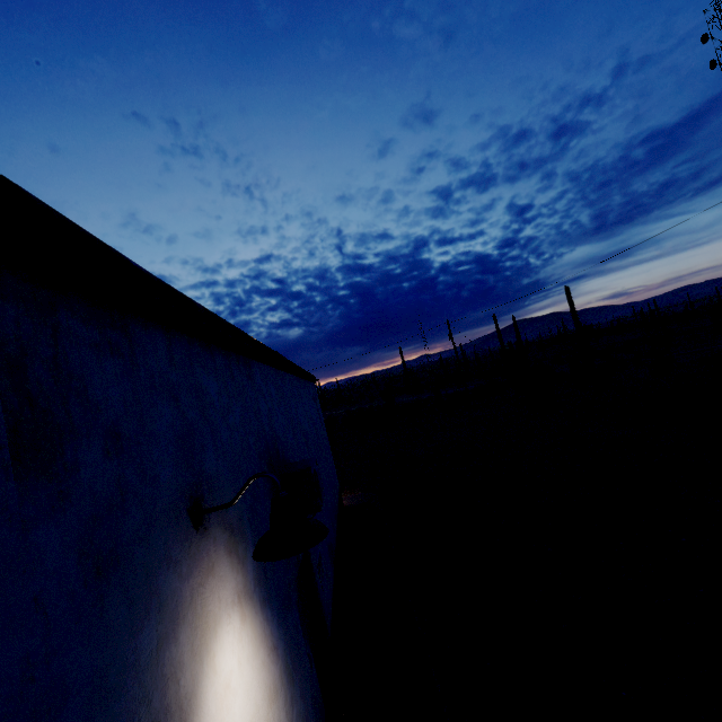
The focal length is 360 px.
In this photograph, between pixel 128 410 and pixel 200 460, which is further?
pixel 200 460

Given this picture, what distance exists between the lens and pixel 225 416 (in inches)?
121

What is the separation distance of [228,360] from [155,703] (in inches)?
101

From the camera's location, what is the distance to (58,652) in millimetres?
1100

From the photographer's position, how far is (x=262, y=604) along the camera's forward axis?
9.41ft

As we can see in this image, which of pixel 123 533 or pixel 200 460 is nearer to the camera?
pixel 123 533

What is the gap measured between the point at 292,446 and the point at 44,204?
4964mm

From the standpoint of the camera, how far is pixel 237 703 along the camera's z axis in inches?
82.7

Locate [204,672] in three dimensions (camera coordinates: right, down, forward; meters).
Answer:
(-0.80, 1.59, 1.85)

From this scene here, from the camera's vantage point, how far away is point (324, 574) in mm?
5871

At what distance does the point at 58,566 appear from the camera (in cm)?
117

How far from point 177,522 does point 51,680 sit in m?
0.88

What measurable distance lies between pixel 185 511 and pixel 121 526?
1.86 ft

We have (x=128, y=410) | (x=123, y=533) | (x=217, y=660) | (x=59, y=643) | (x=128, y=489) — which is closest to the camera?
(x=59, y=643)

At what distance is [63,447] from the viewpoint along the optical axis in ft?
4.29

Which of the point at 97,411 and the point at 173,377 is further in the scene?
the point at 173,377

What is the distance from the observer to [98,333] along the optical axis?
1.67 m

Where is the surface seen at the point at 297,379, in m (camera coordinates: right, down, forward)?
(-1.54, 0.45, 8.73)

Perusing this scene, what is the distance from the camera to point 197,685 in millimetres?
1763

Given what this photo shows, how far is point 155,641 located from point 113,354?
1279mm

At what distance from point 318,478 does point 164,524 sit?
315cm

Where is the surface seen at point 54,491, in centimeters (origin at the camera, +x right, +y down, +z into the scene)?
(-104, 44, 123)

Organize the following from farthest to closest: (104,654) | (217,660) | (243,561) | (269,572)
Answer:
(269,572) → (243,561) → (217,660) → (104,654)
